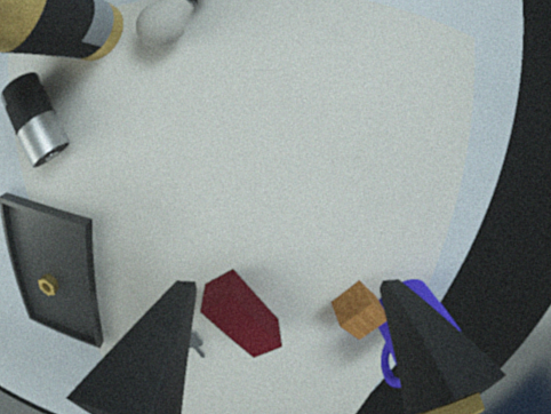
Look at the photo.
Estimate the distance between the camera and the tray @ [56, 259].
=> 0.176 metres
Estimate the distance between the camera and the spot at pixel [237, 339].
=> 0.188 metres
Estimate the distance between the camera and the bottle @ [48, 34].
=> 0.066 metres
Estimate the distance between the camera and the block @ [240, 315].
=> 0.177 metres
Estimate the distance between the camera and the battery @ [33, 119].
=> 0.108 metres
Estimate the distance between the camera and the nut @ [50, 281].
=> 0.177 metres
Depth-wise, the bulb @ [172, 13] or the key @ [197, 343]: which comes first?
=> the bulb
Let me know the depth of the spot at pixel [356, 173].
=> 0.179 metres
